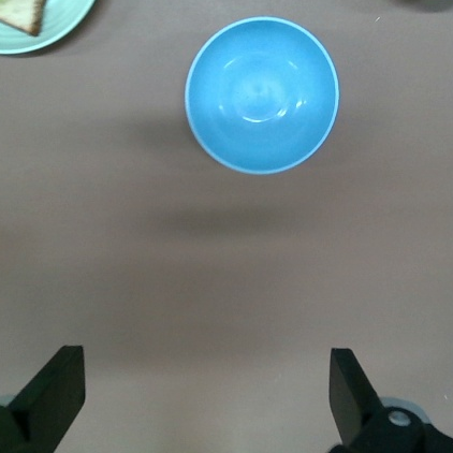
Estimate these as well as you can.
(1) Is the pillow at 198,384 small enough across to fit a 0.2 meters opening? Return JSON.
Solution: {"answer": null}
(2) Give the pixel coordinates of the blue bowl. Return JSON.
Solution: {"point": [260, 95]}
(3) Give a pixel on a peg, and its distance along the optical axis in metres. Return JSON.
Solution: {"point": null, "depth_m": null}
